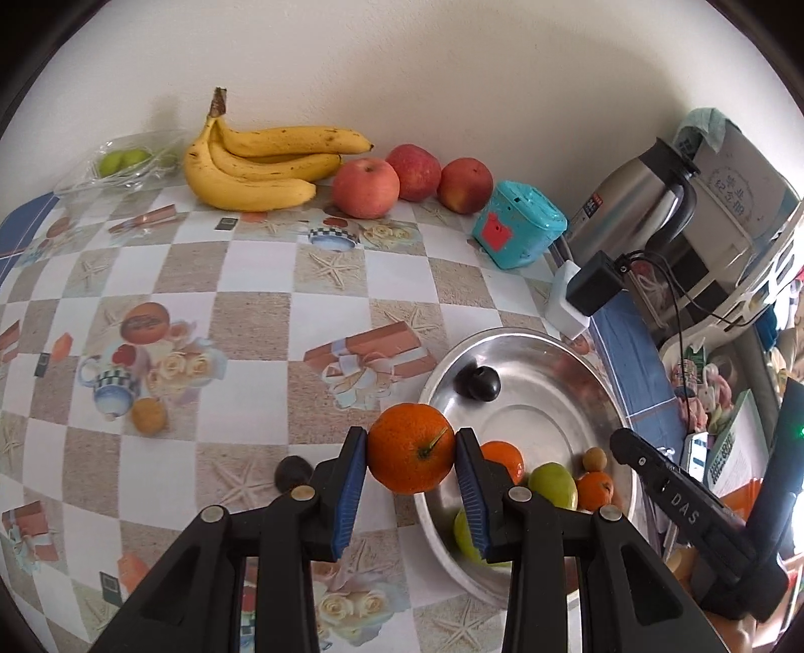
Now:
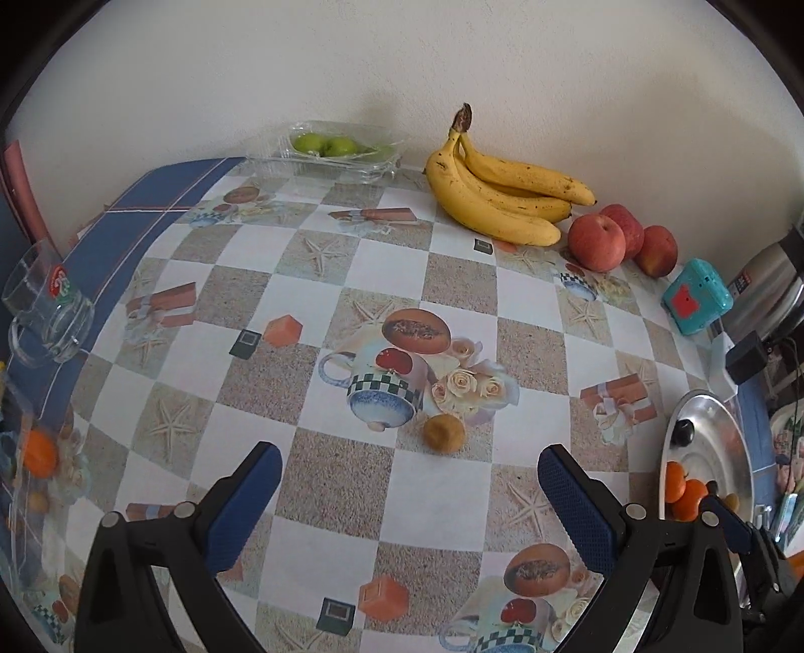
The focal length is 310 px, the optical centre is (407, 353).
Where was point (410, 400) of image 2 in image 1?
[132, 389]
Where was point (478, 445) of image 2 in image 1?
[184, 425]
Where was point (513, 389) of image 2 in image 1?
[220, 363]
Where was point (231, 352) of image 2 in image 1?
[35, 374]
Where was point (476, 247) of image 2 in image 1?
[218, 226]
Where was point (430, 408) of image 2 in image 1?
[146, 393]
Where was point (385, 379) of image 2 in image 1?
[116, 374]
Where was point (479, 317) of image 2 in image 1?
[199, 296]
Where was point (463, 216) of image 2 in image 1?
[211, 199]
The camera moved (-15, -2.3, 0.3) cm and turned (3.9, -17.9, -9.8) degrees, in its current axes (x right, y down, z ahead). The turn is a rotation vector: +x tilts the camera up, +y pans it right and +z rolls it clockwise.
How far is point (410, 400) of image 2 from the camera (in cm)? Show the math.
Same point in image 1: (132, 389)
Lens distortion: too large to triangulate
Estimated depth ≈ 21.1 cm
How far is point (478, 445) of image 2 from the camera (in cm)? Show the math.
Same point in image 1: (184, 425)
Lens distortion: too large to triangulate
Estimated depth ≈ 20.0 cm
